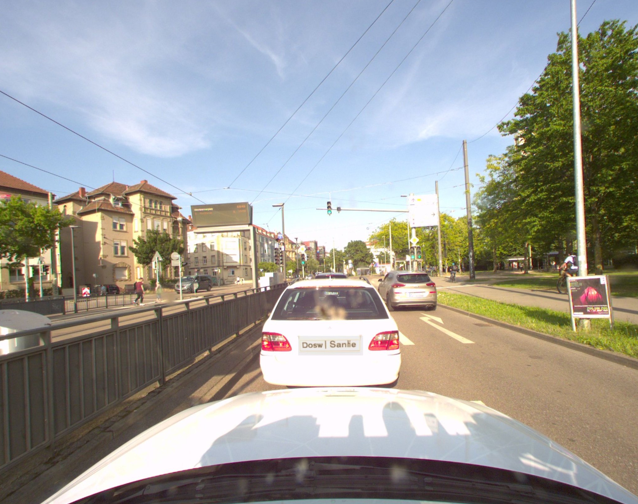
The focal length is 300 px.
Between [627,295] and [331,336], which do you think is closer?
[331,336]

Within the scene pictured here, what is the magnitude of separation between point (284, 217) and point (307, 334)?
37.4ft

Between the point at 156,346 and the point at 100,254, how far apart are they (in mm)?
51211

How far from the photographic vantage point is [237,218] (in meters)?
8.83

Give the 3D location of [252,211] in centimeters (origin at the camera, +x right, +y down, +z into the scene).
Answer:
(-196, -119, 920)

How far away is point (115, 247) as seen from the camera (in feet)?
170

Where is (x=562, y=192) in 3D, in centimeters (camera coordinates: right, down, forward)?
(1177, -281, 1427)

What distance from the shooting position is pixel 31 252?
30.4 m

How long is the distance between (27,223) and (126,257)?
790 inches

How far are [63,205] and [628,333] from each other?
204 feet

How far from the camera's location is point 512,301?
1138cm

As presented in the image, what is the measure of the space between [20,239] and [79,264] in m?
18.9

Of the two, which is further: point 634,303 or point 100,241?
point 100,241

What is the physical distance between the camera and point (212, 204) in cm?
866

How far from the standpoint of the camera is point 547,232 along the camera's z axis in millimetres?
15343

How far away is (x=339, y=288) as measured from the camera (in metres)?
3.66

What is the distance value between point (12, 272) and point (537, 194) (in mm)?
56017

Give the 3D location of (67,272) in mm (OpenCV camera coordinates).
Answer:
(-38239, 3221, 47340)

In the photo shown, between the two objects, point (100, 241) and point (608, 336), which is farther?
point (100, 241)

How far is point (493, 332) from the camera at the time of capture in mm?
7171

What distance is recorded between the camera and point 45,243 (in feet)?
103

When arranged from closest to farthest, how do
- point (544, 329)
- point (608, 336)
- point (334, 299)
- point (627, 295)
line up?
point (334, 299) < point (608, 336) < point (544, 329) < point (627, 295)

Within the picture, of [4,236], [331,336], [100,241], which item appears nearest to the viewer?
[331,336]
